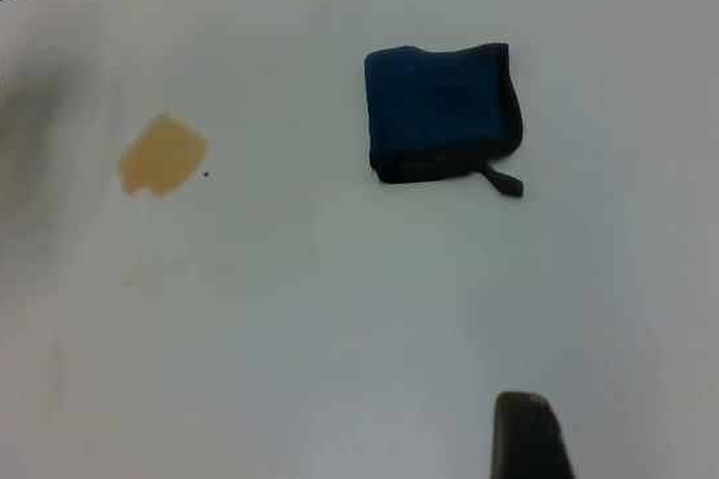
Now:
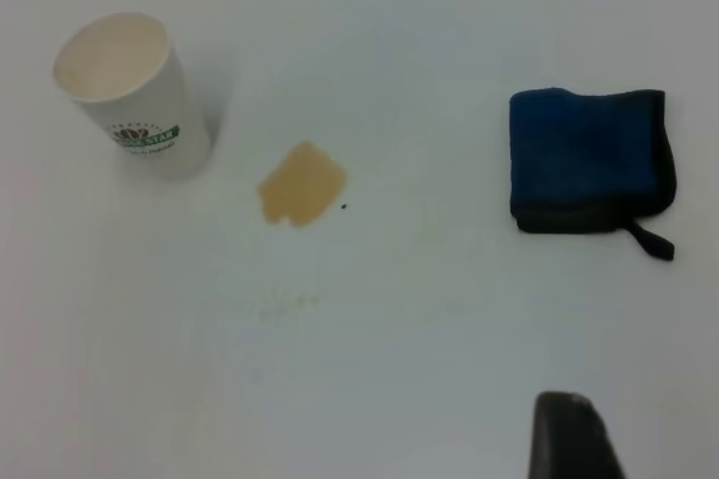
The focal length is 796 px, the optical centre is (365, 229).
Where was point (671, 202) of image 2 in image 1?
[518, 145]
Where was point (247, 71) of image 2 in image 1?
[100, 48]
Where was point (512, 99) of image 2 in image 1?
[367, 58]
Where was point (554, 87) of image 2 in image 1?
[406, 45]
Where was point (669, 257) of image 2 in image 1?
[519, 194]
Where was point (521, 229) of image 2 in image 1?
[382, 180]
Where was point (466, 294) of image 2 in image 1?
[332, 246]
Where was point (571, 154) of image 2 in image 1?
[424, 106]
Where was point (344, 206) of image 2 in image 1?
[206, 174]
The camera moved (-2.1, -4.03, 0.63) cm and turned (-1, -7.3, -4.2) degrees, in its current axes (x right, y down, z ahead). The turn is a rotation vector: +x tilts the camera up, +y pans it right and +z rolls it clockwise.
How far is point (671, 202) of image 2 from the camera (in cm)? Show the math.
Match in image 1: (518, 145)
Lens distortion: small
With the camera's turn undone = (518, 145) rotated by (1, 7.3, 4.2) degrees = (633, 143)
Shift in y = 143 - 202 = -59 px
Pixels from centre = 143 - 229 = -86 px
Depth = (focal length · move down - pixels from centre · move ahead) / shift = (796 · (-4.03) - (-86) · 0.63) / (-59) = (-3207.88 - (-54.18)) / (-59) = -3153.7 / (-59) = 53.5 cm
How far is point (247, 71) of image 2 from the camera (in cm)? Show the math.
Match in image 1: (100, 48)
Lens distortion: small
With the camera's turn undone = (100, 48) rotated by (1, 7.3, 4.2) degrees = (222, 25)
Shift in y = 25 - 71 = -46 px
Pixels from centre = 25 - 229 = -204 px
Depth = (focal length · move down - pixels from centre · move ahead) / shift = (796 · (-4.03) - (-204) · 0.63) / (-46) = (-3207.88 - (-128.52)) / (-46) = -3079.36 / (-46) = 66.9 cm
